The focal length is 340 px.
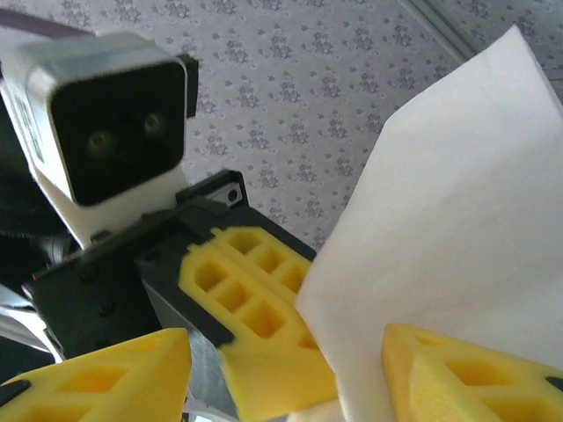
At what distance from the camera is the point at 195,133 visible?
2.269 ft

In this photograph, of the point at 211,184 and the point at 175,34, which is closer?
the point at 211,184

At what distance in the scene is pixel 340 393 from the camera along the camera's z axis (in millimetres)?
88

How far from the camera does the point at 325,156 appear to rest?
2.490 ft

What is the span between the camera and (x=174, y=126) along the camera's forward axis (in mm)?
117

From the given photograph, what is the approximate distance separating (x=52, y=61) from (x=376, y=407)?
4.82 inches

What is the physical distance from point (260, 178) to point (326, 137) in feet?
0.555

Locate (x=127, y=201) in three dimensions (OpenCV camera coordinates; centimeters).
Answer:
(-6.0, -0.4, 13.3)

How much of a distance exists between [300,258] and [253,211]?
2.8 centimetres

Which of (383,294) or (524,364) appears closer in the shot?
(524,364)

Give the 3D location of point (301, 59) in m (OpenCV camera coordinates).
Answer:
(0.037, -0.307, 0.689)

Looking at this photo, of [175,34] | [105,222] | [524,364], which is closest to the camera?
[524,364]

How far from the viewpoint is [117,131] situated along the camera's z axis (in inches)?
4.05

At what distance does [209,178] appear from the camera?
16.6 cm

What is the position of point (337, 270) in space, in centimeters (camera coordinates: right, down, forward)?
(1.6, 1.7, 10.1)

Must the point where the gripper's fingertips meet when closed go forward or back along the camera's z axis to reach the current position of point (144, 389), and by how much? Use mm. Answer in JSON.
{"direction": "back", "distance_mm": 28}

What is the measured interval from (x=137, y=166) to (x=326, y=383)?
9.1 cm

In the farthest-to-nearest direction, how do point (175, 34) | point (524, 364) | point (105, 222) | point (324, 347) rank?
1. point (175, 34)
2. point (105, 222)
3. point (324, 347)
4. point (524, 364)

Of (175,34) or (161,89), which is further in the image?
(175,34)

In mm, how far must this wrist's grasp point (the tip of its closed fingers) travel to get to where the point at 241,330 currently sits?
14

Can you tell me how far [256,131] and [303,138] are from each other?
0.101 metres

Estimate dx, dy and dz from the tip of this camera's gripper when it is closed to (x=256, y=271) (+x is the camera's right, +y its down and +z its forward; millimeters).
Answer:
(-10, -16, 20)

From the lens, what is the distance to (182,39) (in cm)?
63.7

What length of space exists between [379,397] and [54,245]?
16.1 centimetres

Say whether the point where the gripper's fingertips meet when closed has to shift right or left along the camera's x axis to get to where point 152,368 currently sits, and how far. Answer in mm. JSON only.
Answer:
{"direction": "left", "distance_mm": 28}

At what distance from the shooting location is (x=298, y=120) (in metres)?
0.725

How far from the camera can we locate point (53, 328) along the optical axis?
0.354 feet
